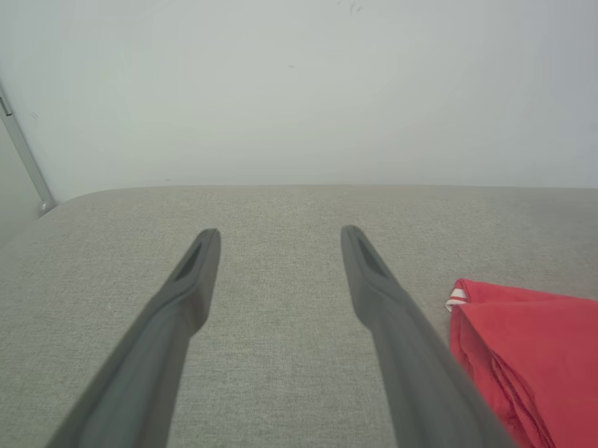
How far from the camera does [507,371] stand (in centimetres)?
20.0

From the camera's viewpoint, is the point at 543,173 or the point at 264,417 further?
the point at 543,173

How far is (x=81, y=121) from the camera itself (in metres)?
0.603

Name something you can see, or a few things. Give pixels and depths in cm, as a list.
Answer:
- garment (578, 366): 20.2 cm

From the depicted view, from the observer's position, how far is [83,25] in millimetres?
504

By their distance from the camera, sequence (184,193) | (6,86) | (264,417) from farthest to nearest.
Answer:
(6,86) → (184,193) → (264,417)

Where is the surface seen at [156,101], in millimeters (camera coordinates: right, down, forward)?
(-279, -241, 583)

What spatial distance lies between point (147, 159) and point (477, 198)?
63.6 centimetres

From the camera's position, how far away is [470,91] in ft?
1.898

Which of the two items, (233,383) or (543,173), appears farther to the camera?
(543,173)

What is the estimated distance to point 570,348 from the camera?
0.211 meters

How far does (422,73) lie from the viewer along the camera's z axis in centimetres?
55.9

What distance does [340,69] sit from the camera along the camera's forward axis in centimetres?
55.4

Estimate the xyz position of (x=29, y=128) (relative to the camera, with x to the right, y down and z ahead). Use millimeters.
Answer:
(-564, -200, 609)

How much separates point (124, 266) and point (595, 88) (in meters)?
0.876

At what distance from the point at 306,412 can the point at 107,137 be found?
656 mm

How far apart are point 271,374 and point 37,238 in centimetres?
36.9

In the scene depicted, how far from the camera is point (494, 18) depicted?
51.0cm
